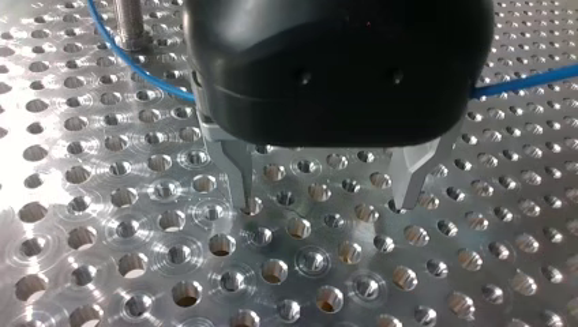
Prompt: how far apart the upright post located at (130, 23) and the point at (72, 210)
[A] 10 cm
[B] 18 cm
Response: A

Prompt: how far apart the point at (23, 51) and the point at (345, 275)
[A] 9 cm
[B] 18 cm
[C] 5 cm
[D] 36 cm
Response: B

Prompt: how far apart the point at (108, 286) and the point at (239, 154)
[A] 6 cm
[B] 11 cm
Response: A

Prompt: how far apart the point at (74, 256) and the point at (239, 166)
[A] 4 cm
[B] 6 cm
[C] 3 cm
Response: B

